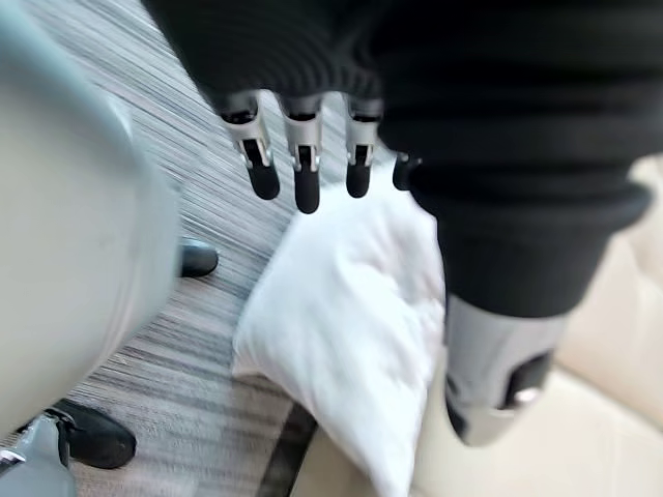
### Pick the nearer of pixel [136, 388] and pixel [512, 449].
pixel [512, 449]

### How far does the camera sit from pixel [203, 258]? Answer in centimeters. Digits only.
53.7

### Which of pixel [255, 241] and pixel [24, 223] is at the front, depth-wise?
pixel [24, 223]

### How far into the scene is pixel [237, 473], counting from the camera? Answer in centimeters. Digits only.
56.6

